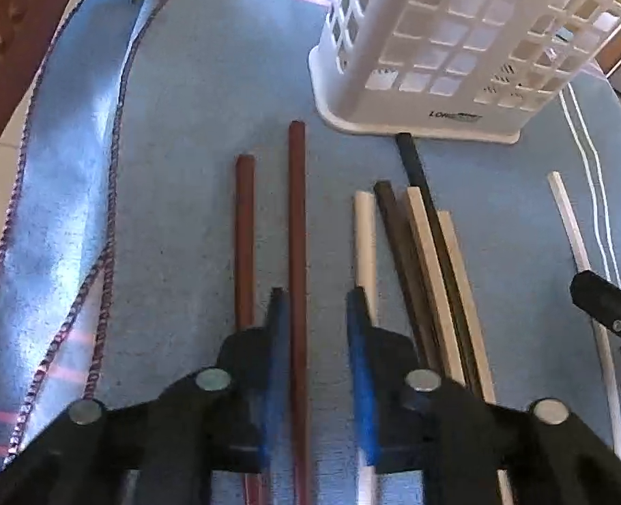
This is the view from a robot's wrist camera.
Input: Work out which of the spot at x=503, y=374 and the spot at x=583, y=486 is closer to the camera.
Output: The spot at x=583, y=486
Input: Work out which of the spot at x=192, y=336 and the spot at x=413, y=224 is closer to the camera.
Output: The spot at x=192, y=336
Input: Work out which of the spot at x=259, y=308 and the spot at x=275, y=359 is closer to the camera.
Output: The spot at x=275, y=359
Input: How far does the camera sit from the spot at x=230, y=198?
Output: 171mm
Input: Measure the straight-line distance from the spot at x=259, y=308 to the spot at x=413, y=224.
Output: 80mm
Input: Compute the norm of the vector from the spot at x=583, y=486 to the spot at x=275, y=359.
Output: 70mm
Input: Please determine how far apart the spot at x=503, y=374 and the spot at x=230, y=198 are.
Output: 144mm
